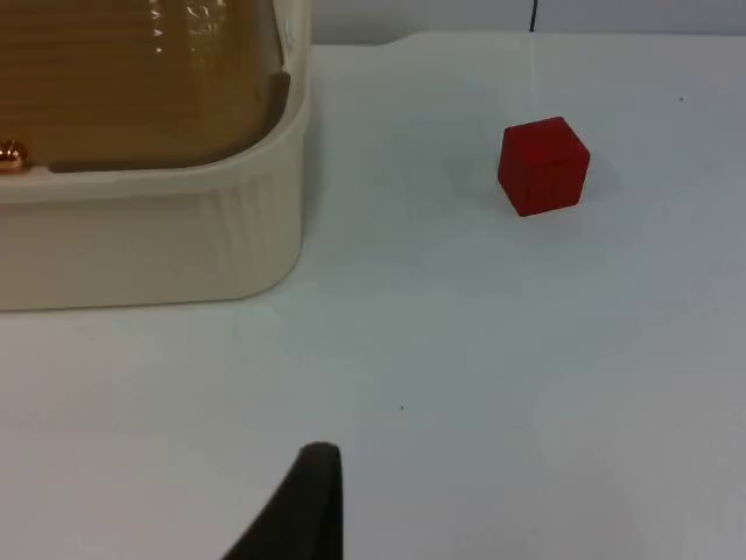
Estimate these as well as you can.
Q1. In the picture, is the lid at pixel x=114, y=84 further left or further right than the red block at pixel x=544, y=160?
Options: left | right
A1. left

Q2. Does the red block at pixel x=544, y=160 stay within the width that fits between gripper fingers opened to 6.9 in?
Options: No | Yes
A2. Yes

